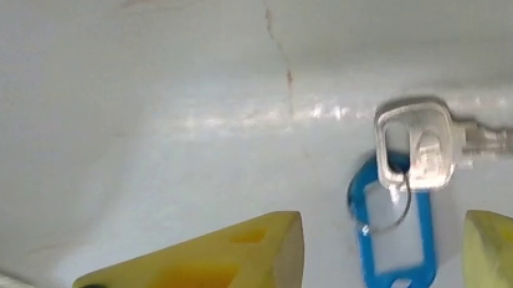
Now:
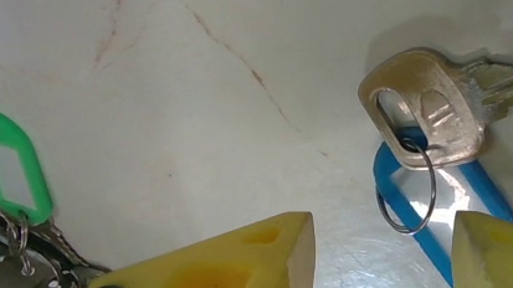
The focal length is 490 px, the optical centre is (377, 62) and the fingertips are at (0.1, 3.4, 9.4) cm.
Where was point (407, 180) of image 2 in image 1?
[374, 194]
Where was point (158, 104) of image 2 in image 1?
[164, 66]
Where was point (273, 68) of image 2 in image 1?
[309, 74]
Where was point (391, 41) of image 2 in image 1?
[414, 85]
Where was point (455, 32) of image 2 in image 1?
[459, 94]
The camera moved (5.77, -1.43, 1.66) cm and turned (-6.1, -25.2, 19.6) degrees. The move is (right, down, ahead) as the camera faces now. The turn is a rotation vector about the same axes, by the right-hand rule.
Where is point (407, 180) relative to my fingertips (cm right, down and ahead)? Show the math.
Match in image 1: (374, 194)
Lens distortion: small
Without the rotation = (374, 194) rotated by (6.1, 25.2, -19.6) degrees = (639, 105)
Disparity in x = 639 − 407 = 232 px
Pixels from centre = 639 − 377 = 262 px
Depth = (focal length × move right − pixels from centre × move ahead) ÷ disparity = (490 × 5.77 − 262 × 1.66) ÷ 232 = (2827.3 − 434.92) ÷ 232 = 2392.38 ÷ 232 = 10.3 cm
Right of the camera = (x − centre x) × depth ÷ focal length = (407 − 377) × 10.3 ÷ 490 = 0.6 cm
Down from the camera = (y − centre y) × depth ÷ focal length = (180 − 62) × 10.3 ÷ 490 = 2.5 cm
From the fingertips = (right, down, depth) − fingertips = (0.6, 2.5, 10.3) − (0.1, 3.4, 9.4) = (0.5, -0.9, 0.9) cm
Is that point where the fingertips would close? maybe
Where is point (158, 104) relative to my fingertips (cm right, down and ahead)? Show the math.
Match in image 1: (164, 66)
Lens distortion: small
Without the rotation = (164, 66) rotated by (6.1, 25.2, -19.6) degrees = (392, 46)
Disparity in x = 392 − 158 = 234 px
Pixels from centre = 392 − 377 = 15 px
Depth = (focal length × move right − pixels from centre × move ahead) ÷ disparity = (490 × 5.77 − 15 × 1.66) ÷ 234 = (2827.3 − 24.9) ÷ 234 = 2802.4 ÷ 234 = 12.0 cm
Right of the camera = (x − centre x) × depth ÷ focal length = (158 − 377) × 12.0 ÷ 490 = -5.4 cm
Down from the camera = (y − centre y) × depth ÷ focal length = (104 − 62) × 12.0 ÷ 490 = 1.0 cm
From the fingertips = (right, down, depth) − fingertips = (-5.4, 1.0, 12.0) − (0.1, 3.4, 9.4) = (-5.5, -2.4, 2.6) cm
Is that point where the fingertips would close? no
